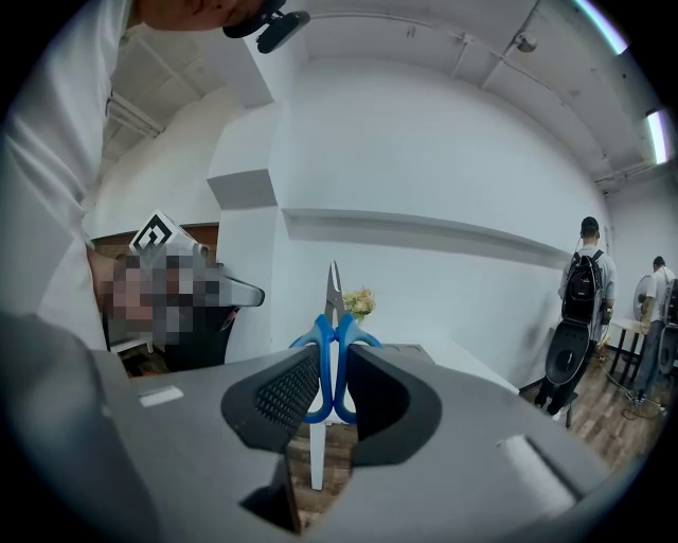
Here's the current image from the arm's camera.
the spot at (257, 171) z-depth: 0.655 meters.
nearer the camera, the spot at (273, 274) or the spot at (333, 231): The spot at (273, 274).
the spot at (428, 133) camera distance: 0.743 meters.
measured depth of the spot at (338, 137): 0.784 meters.
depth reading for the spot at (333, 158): 0.789 meters.
